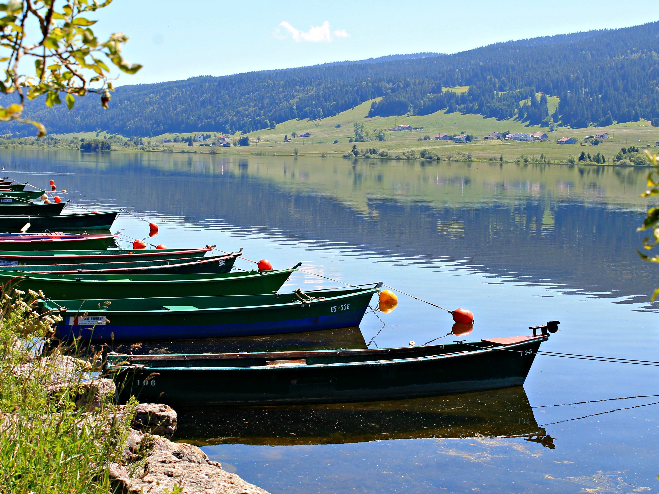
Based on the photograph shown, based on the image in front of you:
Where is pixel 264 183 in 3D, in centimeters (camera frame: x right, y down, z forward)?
(-754, -730, 7609)

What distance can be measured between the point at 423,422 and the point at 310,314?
5929mm

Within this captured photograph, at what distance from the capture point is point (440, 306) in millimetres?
21520

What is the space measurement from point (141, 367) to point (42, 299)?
13.3ft

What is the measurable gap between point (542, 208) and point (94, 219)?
38143mm

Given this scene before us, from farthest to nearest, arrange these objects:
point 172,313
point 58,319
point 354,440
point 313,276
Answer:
point 313,276 > point 172,313 > point 354,440 > point 58,319

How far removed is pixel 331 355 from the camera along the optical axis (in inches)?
540

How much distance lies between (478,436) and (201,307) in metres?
8.50

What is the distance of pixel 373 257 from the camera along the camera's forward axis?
3056 cm

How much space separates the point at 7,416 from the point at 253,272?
1314cm

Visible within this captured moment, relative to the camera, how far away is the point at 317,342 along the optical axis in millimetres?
17845

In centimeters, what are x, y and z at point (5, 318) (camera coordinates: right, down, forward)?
(-556, 122, 1136)

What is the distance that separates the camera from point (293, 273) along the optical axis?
84.8ft

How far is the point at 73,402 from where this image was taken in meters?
6.56

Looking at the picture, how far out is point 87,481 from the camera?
5.84 meters

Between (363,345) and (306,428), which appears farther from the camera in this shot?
(363,345)

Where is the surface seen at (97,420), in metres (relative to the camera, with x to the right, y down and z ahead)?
(-2.48, 1.85, 7.06)

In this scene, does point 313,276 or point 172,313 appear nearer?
point 172,313

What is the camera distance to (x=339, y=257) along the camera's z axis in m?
30.3

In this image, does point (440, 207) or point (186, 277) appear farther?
point (440, 207)

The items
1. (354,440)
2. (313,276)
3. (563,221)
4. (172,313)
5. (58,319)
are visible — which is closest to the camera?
(58,319)

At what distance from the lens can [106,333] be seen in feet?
53.0

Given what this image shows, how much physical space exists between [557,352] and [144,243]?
1936 centimetres
